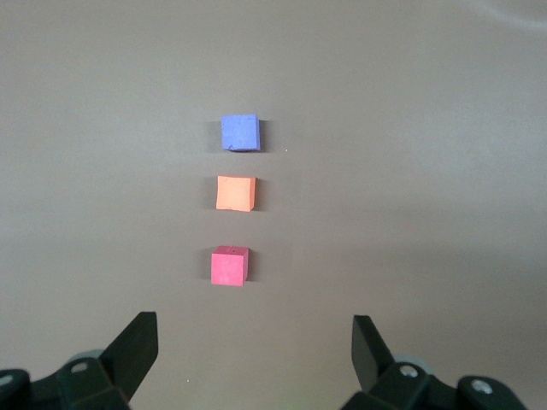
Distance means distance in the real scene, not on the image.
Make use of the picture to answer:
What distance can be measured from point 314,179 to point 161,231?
32.4 centimetres

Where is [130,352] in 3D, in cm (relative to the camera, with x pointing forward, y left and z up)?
(12.2, 5.4, -5.3)

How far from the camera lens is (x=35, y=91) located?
25.52 inches

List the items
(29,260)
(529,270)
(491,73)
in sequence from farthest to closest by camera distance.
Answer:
1. (29,260)
2. (529,270)
3. (491,73)

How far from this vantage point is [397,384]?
3.90 inches

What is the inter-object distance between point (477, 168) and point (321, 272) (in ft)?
1.161

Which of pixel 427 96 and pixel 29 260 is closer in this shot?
pixel 427 96

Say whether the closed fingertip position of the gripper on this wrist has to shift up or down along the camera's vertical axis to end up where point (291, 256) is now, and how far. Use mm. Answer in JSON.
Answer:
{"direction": "down", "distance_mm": 33}

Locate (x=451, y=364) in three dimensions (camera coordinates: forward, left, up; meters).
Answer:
(0.668, -0.357, -0.317)

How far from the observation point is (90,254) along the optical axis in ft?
2.244

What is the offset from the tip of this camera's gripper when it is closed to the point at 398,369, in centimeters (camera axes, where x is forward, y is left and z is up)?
(-5.7, -5.0, 1.0)

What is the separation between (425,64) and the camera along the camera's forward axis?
0.601 m

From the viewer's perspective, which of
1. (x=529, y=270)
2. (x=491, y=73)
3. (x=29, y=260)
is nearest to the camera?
(x=491, y=73)

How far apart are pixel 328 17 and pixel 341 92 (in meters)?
0.136

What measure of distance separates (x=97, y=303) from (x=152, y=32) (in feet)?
1.839

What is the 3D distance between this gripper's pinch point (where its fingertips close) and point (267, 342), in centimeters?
56.4

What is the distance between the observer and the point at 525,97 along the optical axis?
0.598m

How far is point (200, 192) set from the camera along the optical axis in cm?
65.5

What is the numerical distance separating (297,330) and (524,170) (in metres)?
0.533

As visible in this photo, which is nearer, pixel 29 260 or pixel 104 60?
pixel 104 60

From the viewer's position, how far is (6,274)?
0.700m

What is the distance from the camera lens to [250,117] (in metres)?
0.574

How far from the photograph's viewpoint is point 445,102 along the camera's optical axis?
60.7 cm

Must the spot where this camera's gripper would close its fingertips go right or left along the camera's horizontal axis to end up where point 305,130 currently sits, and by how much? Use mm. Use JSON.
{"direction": "right", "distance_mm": 66}

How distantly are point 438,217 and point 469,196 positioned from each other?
0.224 ft

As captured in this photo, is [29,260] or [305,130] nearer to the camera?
[305,130]

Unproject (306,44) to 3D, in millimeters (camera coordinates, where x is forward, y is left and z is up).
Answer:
(608, -56, 303)
